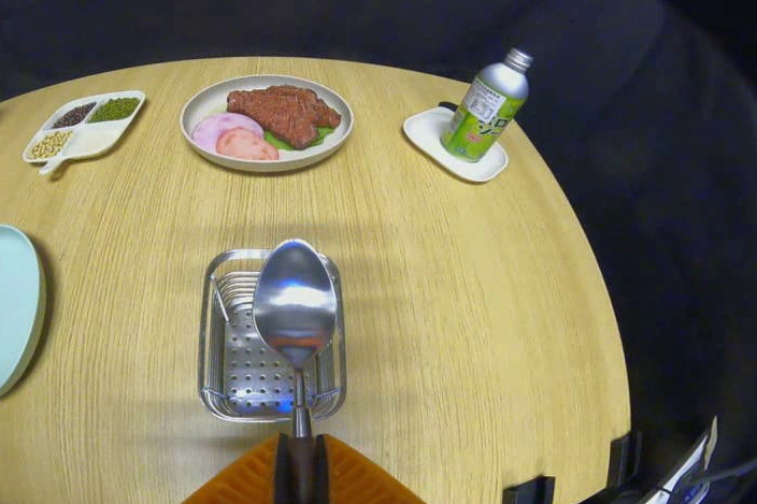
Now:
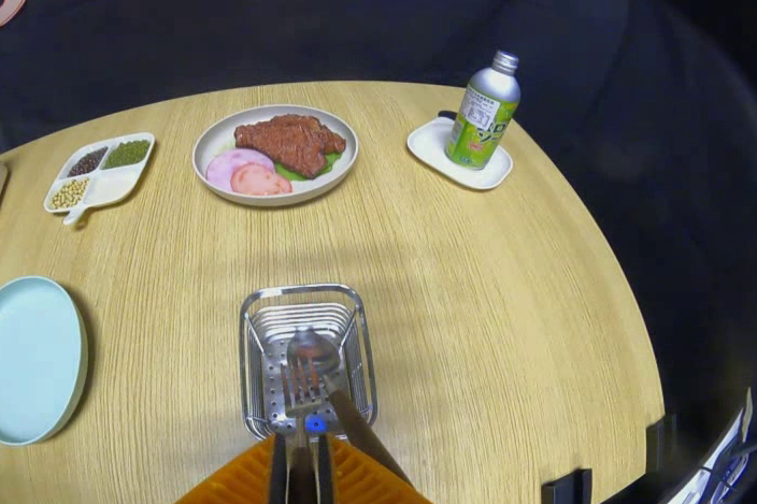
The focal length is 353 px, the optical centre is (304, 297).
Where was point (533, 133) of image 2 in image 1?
[532, 137]
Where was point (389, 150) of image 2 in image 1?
[384, 132]
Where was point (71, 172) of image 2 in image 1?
[56, 124]
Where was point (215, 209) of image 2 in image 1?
[196, 169]
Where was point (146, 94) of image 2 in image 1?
[146, 54]
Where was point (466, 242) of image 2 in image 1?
[451, 231]
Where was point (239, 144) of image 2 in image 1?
[230, 108]
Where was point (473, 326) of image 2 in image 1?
[449, 315]
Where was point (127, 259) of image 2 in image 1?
[98, 214]
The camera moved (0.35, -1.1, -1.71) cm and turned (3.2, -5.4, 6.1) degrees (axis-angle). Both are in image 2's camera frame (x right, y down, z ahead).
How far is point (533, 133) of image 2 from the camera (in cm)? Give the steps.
In image 1: (532, 137)
Lens distortion: too large to triangulate
Depth ≈ 67.3 cm
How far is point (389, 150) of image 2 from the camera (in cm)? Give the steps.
In image 1: (384, 132)
Lens distortion: too large to triangulate
Depth ≈ 43.4 cm
